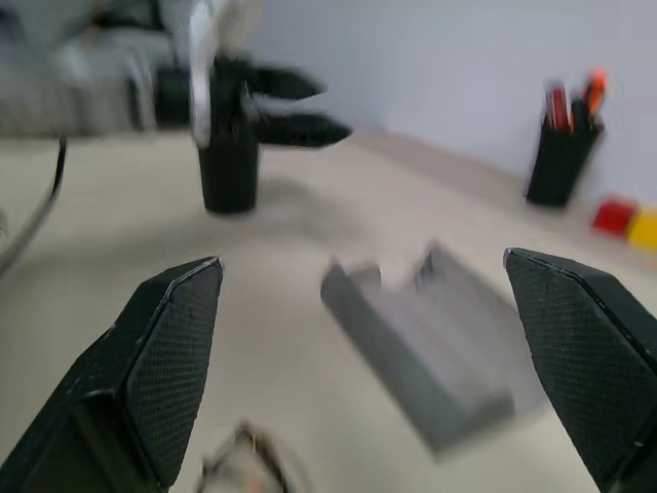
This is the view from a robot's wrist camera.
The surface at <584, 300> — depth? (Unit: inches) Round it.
3in.
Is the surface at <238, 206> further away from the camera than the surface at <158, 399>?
Yes.
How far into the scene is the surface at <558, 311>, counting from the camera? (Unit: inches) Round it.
3in.
